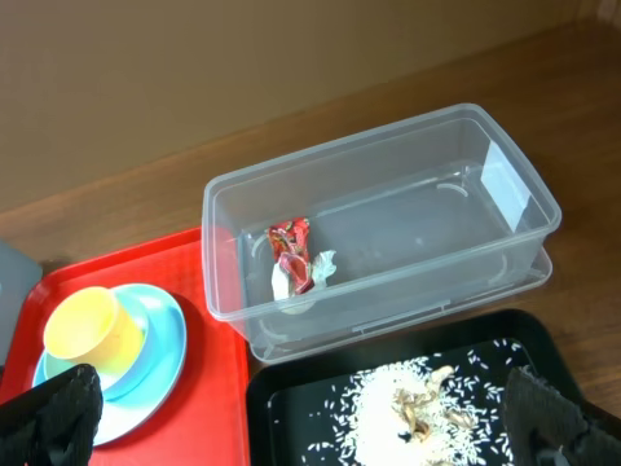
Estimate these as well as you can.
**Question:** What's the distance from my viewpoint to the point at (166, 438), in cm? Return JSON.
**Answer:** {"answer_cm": 40.8}

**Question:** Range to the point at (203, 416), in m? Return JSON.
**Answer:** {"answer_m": 0.413}

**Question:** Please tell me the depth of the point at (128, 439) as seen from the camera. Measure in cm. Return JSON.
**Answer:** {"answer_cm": 41.5}

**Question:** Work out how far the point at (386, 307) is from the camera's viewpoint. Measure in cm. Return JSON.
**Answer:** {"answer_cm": 40.7}

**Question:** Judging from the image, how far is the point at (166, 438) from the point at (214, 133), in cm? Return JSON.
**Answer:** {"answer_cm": 45.6}

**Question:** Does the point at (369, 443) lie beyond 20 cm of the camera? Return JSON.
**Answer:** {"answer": true}

